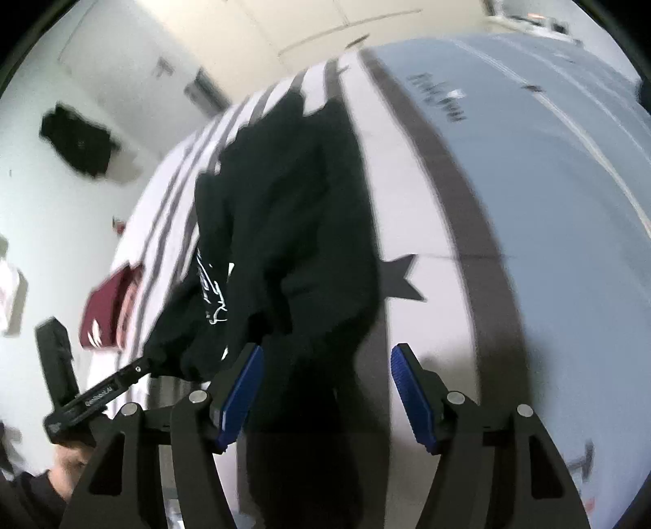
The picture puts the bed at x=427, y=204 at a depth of 22.9 centimeters.
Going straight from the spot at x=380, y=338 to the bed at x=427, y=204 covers 13.9 centimeters.
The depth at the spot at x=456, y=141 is 24.3 centimeters.
